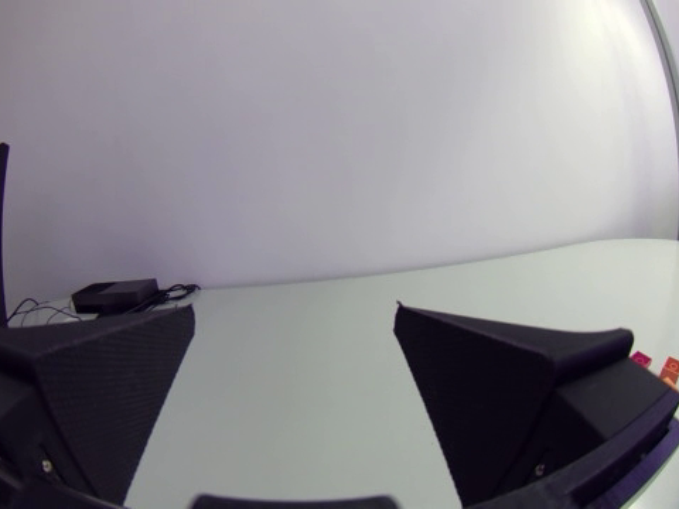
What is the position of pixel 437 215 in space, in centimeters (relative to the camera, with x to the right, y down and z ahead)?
(24.6, -9.2, 77.0)

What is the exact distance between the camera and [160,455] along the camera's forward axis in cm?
25.1

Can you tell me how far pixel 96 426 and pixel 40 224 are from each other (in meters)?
1.239

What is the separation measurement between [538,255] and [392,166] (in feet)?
1.520

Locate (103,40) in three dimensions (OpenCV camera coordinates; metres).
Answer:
(-0.692, -0.649, 0.611)

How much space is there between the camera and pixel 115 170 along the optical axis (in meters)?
0.723

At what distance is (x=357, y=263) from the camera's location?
0.801 metres

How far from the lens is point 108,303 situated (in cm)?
64.6

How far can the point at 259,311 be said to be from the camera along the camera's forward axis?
64.1cm

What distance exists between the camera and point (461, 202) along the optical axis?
2.497ft

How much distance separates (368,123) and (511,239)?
19.15 inches

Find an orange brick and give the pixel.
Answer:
[672, 366]

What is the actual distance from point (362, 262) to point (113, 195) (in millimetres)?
724

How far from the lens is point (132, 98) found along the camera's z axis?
0.671m

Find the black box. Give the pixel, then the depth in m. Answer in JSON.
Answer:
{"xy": [115, 296], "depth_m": 0.646}

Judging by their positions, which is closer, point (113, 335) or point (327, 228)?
point (113, 335)

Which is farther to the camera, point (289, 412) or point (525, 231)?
point (525, 231)

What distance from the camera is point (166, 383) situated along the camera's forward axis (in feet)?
0.262

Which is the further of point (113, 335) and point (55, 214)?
point (55, 214)
